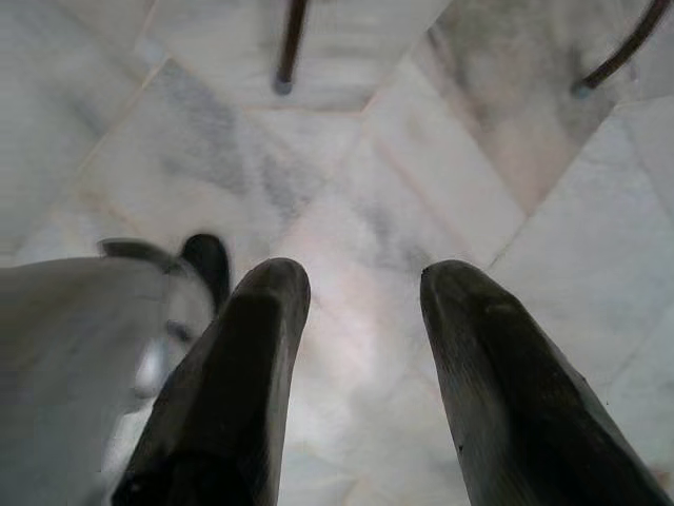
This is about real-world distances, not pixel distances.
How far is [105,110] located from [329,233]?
34.3 cm

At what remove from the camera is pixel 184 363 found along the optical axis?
0.213ft

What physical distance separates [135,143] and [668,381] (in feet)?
3.282

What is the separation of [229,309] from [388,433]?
680 mm

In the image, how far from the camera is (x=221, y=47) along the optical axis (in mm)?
578

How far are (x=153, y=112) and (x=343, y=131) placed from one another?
263 mm

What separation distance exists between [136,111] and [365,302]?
42.0cm

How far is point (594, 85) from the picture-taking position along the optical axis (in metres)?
0.643

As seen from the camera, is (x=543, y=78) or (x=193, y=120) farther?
(x=543, y=78)

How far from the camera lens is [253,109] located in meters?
0.594

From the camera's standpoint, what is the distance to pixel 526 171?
675mm

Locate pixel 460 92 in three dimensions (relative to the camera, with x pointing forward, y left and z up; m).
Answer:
(0.643, -0.190, 0.239)

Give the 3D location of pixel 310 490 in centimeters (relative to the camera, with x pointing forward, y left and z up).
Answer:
(66.8, 4.0, -38.0)

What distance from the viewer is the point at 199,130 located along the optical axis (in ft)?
1.917

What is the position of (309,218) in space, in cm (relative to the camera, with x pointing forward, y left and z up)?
(62.4, 3.9, 4.5)

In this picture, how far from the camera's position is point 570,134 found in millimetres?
681

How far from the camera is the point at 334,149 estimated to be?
2.032 ft

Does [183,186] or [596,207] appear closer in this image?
[183,186]

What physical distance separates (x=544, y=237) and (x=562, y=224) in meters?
0.039

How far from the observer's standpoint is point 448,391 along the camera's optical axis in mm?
84
